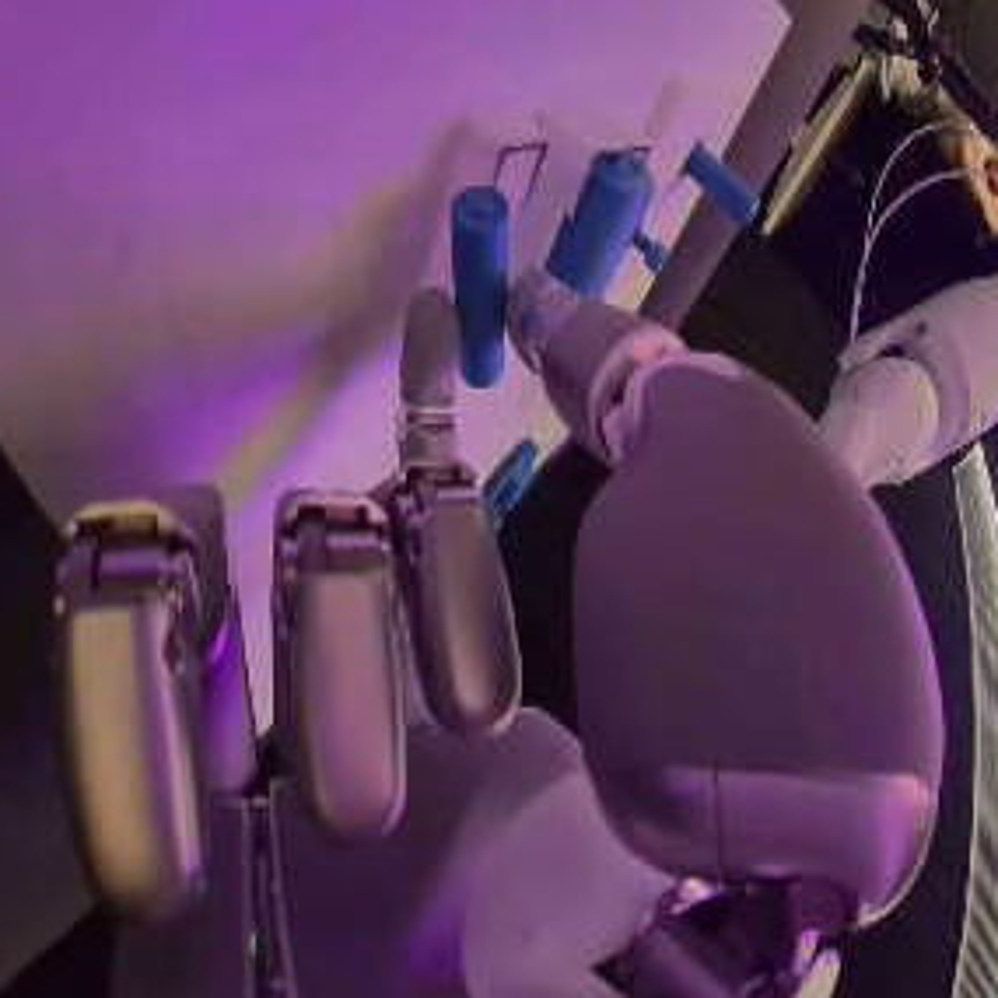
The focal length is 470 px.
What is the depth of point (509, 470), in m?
0.344
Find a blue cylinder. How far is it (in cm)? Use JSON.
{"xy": [611, 201], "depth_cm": 13.5}
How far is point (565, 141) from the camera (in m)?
0.120
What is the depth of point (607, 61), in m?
0.133
